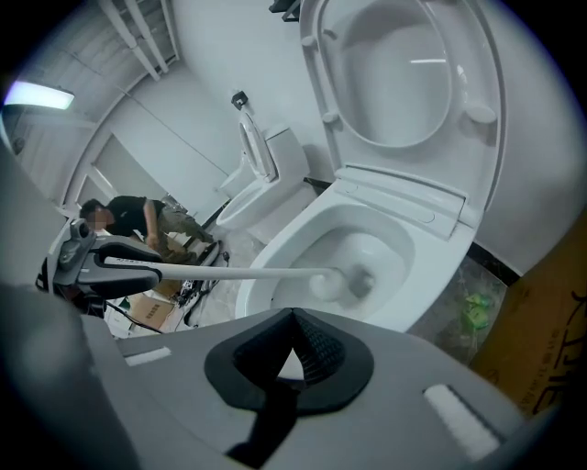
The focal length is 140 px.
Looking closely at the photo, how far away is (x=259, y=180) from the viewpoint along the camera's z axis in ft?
3.29

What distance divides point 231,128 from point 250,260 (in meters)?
2.18

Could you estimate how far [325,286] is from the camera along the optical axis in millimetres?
326

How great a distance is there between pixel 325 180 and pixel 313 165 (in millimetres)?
156

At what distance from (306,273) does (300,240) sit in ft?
0.38

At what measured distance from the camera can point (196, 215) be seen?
225.4 centimetres

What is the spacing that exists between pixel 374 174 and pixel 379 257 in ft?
0.76

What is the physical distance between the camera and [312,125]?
0.71 metres

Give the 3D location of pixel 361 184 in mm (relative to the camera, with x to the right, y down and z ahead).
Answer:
(176, -136, 317)

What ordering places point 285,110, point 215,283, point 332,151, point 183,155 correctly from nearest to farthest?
1. point 332,151
2. point 285,110
3. point 215,283
4. point 183,155

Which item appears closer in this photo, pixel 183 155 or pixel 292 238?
pixel 292 238

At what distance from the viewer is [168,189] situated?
1816mm

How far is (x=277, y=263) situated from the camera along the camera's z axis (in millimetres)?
365

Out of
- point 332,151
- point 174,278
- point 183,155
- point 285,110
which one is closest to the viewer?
point 174,278

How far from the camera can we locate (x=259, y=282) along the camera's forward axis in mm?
333

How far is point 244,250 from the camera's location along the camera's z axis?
124.9 centimetres

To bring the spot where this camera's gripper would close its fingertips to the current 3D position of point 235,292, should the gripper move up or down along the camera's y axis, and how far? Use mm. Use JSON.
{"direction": "down", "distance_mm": 363}

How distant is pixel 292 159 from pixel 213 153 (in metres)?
1.97

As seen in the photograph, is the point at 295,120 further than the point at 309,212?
Yes

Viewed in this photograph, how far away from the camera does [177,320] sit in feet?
3.60

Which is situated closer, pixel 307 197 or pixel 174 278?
pixel 174 278

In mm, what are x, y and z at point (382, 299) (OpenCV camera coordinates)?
(254, 174, 328)

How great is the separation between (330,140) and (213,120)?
245.7 cm

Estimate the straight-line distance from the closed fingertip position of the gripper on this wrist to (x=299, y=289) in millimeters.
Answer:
338

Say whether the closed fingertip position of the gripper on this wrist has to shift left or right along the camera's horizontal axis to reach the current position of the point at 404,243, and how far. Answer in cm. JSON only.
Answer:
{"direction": "right", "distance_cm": 23.4}

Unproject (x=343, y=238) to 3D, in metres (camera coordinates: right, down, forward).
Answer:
(0.168, 0.002, 0.437)

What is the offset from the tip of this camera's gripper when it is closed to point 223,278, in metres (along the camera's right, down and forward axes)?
(-0.095, 0.008, 0.082)
